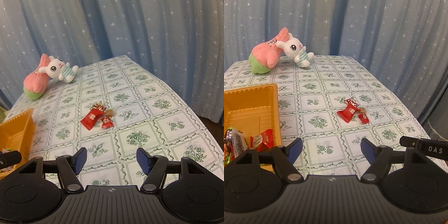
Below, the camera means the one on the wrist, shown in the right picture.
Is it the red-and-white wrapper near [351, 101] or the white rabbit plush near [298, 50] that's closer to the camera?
the red-and-white wrapper
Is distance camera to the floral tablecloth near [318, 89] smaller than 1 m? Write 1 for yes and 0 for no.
1
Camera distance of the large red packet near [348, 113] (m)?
0.381 m
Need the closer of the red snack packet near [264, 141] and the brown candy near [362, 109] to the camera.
the red snack packet
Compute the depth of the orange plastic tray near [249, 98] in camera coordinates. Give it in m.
0.331 m
